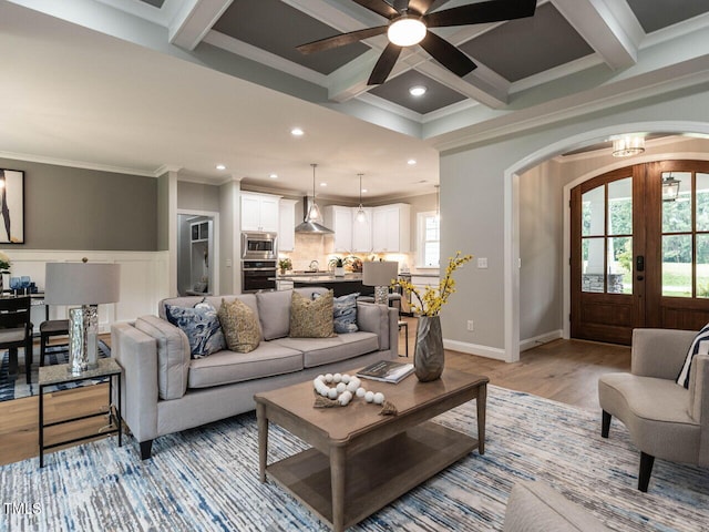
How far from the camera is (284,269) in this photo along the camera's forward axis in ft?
26.5

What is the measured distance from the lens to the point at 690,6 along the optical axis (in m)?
2.74

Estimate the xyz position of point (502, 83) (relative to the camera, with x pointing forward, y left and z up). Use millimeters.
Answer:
(3893, -1431, 1764)

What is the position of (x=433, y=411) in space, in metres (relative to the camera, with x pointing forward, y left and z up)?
(2.04, -0.40, -0.74)

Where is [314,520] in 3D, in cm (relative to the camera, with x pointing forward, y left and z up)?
(177, 18, -112)

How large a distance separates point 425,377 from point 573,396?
1865mm

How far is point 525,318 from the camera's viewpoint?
5125 millimetres

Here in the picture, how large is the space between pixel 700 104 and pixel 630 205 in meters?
2.09

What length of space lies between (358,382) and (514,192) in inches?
130

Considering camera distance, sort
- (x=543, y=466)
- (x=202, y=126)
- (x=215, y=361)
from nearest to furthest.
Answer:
(x=543, y=466) < (x=215, y=361) < (x=202, y=126)

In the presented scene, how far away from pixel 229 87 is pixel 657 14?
3.27 m

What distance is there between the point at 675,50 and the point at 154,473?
4.53 meters

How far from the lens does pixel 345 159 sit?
5805 millimetres

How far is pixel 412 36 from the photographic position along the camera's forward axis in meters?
2.27

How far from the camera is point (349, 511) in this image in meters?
1.69

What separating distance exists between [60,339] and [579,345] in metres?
7.07

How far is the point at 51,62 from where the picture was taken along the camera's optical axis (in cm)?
300

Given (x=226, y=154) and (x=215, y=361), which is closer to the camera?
(x=215, y=361)

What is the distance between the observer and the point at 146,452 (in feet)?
7.56

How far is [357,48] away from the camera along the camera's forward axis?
326 cm

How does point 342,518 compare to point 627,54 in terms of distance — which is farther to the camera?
point 627,54

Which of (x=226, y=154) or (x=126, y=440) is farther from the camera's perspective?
(x=226, y=154)

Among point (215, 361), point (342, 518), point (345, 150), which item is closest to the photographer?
point (342, 518)
